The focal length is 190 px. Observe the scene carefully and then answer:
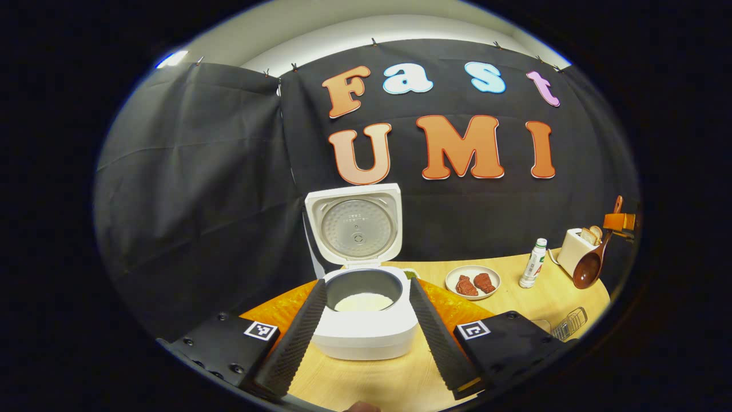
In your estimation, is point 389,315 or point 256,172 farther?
point 256,172

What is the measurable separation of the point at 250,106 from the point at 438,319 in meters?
1.194

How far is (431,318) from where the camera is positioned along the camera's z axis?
8.7 centimetres

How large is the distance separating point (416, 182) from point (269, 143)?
2.686 feet

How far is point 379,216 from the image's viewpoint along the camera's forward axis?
18.21 inches

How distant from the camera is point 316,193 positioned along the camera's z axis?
455 millimetres

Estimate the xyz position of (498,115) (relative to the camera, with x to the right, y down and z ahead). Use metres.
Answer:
(0.575, -0.464, 0.530)

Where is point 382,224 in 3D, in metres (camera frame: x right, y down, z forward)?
(0.044, 0.041, 0.470)

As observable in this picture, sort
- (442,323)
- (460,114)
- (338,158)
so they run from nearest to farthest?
(442,323) < (460,114) < (338,158)

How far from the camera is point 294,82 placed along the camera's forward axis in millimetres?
886

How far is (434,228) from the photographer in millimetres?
791

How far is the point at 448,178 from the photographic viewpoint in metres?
0.707

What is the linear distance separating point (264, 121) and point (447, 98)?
972mm

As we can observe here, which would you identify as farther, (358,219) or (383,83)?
(383,83)

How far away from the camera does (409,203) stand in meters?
0.813

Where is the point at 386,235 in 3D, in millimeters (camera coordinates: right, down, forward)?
(55, 77, 481)

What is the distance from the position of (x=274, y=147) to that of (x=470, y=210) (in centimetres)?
108.1

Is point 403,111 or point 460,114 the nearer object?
point 460,114

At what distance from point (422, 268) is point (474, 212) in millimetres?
353

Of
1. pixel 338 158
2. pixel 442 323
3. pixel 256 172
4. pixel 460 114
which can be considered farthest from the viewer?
pixel 338 158

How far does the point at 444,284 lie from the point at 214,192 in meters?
0.962

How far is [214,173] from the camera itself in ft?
1.799

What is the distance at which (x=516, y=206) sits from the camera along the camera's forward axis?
602 mm
